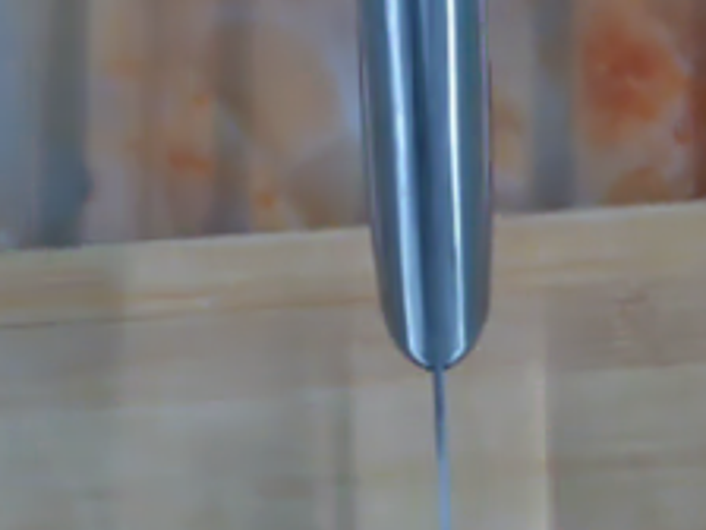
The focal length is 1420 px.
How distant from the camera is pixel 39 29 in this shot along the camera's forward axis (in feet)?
1.200

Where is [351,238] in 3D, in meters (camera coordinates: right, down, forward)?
(0.000, -0.006, 0.334)

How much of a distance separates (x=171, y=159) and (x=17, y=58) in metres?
0.047

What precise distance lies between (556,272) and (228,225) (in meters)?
0.083

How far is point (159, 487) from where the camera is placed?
1.073ft

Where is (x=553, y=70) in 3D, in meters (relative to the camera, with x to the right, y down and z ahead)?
(0.050, -0.048, 0.354)

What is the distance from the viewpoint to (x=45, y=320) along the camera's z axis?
33.5 centimetres

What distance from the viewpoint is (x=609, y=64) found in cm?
35.3

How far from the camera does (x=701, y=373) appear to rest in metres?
0.321

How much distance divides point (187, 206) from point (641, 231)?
0.366ft

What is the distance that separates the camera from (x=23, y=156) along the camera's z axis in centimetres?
36.1

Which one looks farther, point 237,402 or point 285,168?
point 285,168

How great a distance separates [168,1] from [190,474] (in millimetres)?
120

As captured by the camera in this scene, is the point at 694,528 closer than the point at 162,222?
Yes

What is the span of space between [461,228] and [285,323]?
0.165 metres

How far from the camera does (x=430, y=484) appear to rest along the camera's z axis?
0.323 meters

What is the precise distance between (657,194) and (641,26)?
1.69 inches

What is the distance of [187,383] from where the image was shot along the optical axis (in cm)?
33.1

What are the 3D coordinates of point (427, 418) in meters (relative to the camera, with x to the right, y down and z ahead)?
(0.017, 0.035, 0.325)

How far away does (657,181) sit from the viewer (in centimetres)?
34.7
